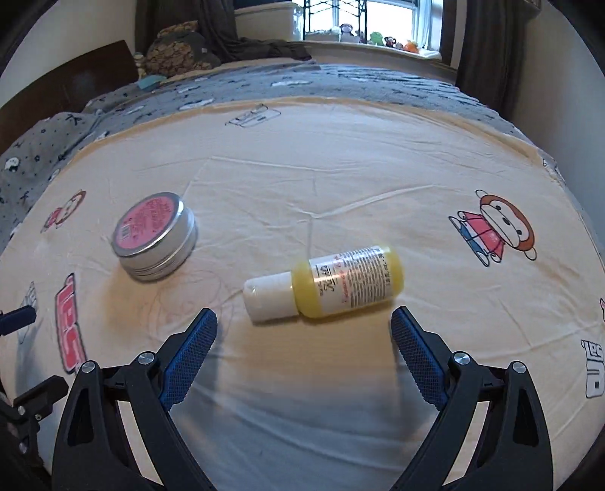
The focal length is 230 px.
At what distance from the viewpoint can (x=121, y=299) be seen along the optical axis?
0.130 metres

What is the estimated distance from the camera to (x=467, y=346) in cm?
10.2

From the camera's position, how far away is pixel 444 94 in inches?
19.40

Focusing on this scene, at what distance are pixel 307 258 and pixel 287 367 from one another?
0.228 feet

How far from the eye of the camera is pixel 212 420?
87 mm

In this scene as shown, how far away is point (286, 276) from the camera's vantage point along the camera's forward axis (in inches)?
4.62

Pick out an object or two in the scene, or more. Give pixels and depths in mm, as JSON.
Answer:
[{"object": "small yellow bottle", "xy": [325, 283], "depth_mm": 109}]

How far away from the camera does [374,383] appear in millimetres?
97

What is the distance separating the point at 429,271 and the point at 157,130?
496 mm

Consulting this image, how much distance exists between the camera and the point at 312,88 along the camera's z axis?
40.9 cm

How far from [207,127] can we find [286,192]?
0.758 feet

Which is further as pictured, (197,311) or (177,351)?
(197,311)

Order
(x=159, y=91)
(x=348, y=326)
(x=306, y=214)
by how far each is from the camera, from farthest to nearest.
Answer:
(x=159, y=91) → (x=306, y=214) → (x=348, y=326)

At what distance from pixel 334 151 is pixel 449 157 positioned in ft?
0.499

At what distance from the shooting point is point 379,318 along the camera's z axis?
120mm

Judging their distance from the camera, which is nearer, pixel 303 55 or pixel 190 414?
pixel 190 414

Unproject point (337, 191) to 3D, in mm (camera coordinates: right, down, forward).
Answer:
(30, -48, 191)

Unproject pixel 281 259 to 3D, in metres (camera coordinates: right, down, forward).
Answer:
(-0.013, 0.007, 0.149)
